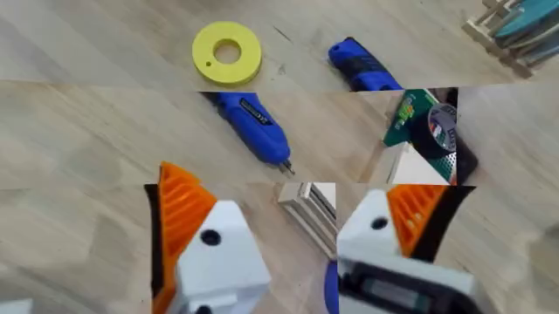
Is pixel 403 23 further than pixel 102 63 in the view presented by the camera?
Yes

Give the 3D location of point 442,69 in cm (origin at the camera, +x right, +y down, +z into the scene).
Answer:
(24.3, -12.7, 48.7)

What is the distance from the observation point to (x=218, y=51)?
16.87 inches

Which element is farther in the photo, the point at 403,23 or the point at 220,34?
the point at 403,23

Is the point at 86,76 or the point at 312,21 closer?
the point at 86,76

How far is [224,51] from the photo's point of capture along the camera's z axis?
1.409 ft

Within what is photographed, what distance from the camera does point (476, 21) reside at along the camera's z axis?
19.70 inches

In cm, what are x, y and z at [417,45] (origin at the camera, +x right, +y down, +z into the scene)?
(20.6, -16.4, 48.9)

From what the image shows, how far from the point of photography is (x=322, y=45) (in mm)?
461

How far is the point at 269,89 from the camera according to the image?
432mm

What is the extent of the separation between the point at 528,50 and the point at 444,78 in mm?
122

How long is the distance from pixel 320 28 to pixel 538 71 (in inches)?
14.30

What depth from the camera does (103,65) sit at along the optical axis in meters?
0.401

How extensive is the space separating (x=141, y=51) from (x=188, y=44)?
0.194 ft

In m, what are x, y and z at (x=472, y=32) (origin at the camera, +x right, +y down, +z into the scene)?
(0.300, -0.189, 0.504)

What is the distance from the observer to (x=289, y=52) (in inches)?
17.69

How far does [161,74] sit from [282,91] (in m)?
0.159

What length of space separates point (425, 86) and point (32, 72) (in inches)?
20.54

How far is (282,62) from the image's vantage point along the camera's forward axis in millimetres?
444

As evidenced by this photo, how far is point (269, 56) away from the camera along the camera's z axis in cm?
44.3

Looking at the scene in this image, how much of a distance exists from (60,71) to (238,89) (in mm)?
216
